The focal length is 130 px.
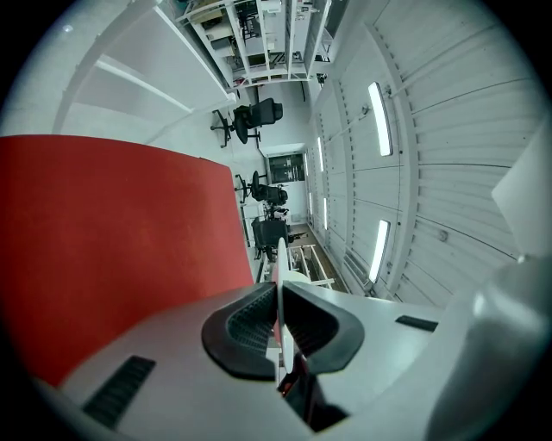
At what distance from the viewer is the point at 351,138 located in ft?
8.540

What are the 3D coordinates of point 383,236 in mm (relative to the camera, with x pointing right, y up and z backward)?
(1649, -253, -1654)

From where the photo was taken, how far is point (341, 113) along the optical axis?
2485 mm

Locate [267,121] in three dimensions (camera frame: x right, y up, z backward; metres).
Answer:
(-0.129, 1.747, -1.978)

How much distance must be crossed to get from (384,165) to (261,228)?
244.4 cm

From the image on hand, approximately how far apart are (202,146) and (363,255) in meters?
3.864

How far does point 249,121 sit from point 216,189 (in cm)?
229.3

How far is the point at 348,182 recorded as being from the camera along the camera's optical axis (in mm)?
2976

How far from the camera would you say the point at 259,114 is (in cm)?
183.3

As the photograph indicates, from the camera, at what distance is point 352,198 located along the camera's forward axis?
3.059 metres

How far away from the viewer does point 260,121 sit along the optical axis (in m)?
1.954

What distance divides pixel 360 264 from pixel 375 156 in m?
2.539

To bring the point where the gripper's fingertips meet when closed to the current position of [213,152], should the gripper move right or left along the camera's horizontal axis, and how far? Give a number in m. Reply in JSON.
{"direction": "left", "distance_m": 0.908}

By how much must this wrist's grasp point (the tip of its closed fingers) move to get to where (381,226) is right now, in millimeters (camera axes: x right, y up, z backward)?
(1625, -42, -1572)

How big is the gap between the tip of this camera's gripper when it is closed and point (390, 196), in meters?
2.692

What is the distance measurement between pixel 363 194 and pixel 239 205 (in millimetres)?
2782

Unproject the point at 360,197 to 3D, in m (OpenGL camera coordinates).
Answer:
(2.036, 0.530, -2.759)

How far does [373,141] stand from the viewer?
75.72 inches

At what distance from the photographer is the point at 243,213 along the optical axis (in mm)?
2661

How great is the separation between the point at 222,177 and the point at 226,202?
8.2 cm

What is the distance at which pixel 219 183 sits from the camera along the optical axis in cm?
37.1
